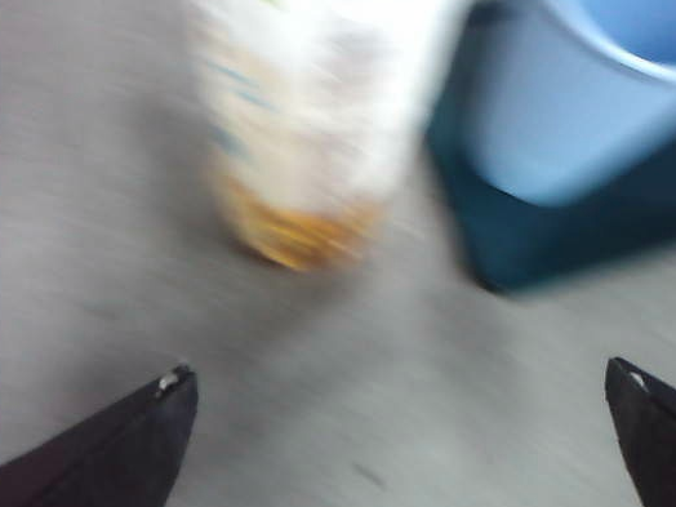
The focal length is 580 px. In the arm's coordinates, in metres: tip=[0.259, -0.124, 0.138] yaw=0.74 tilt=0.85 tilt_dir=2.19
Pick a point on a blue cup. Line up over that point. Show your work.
Blue cup: pixel (644, 25)
Going straight down, the gripper lands at: (366, 454)
Error right in the picture: about 0.103 m
Error up in the picture: about 0.158 m
Picture right, in the arm's axes = (cos(yaw), sin(yaw)) = (cos(0.74), sin(0.74)) = (0.738, 0.674)
Picture up, in the arm's axes = (-sin(yaw), cos(yaw)) = (-0.674, 0.738)
Move = error right * picture right + error up * picture up = 0.103 * (0.738, 0.674) + 0.158 * (-0.674, 0.738) = (-0.030, 0.186) m
New position = tip + move = (0.259, -0.124) + (-0.030, 0.186) = (0.229, 0.062) m
Length of the move = sqrt((-0.030)^2 + 0.186^2) = 0.188 m
Already lined up (within 0.02 m)? 0.188 >= 0.02, so no
